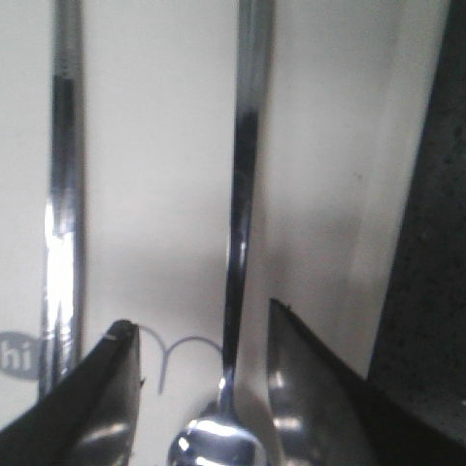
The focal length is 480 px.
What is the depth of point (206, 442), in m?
0.17
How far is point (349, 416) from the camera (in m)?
0.07
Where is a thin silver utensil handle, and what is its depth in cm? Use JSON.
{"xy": [62, 303], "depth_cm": 17.4}
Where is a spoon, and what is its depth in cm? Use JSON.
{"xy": [216, 439], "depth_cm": 16.5}
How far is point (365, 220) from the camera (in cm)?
15.3
